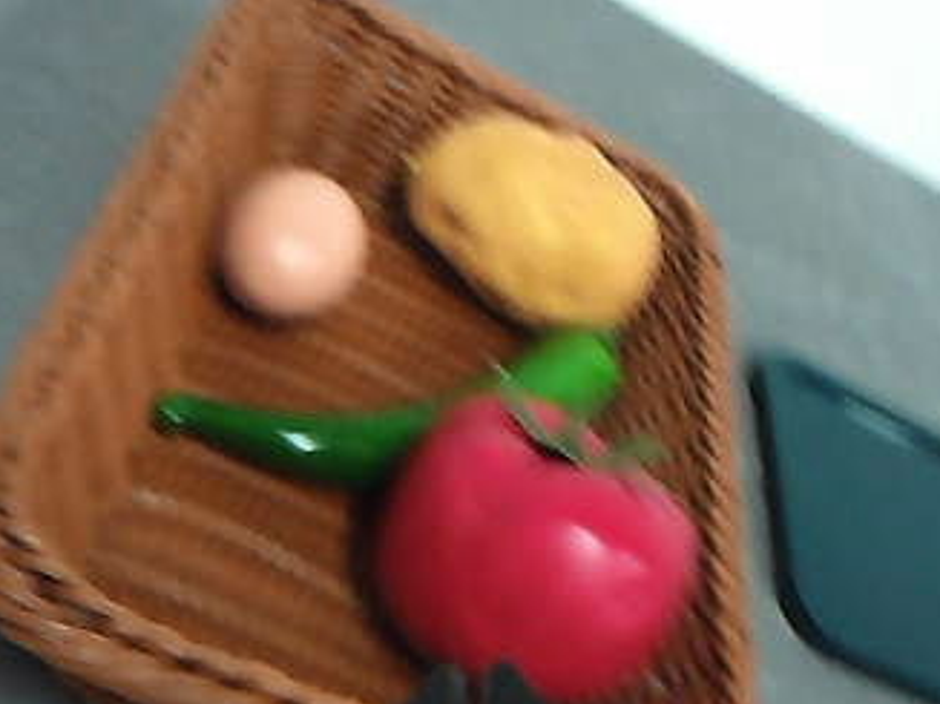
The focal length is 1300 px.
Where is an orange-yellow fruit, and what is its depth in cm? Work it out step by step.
Location: (530, 219)
Edge pixels: (445, 127), (632, 314)
Span in the image = √((632 − 445)² + (314 − 127)²) = 264 px
True span ≈ 9.0 cm
Depth = focal length × true span / span in the image = 1300 × 9.0 / 264 = 44.3 cm
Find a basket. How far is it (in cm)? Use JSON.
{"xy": [142, 533], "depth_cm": 33.2}
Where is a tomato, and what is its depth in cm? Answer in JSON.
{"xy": [530, 556], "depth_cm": 30.2}
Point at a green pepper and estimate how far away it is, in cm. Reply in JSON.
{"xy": [372, 420], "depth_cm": 36.8}
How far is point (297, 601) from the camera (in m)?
0.343
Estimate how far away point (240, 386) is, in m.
0.381
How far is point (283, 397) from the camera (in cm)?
38.8
